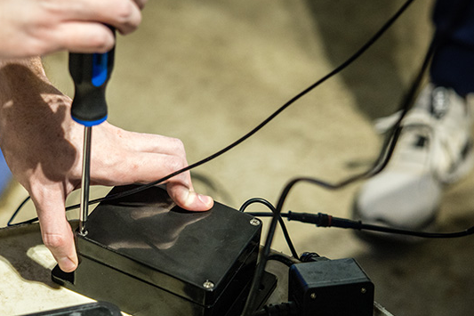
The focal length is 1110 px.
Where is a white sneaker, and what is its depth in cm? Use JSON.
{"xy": [421, 161], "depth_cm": 134.6}
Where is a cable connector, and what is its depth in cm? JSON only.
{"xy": [325, 220], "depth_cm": 73.5}
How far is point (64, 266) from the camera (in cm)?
72.5
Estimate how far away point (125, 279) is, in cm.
70.7
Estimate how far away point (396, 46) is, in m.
1.696
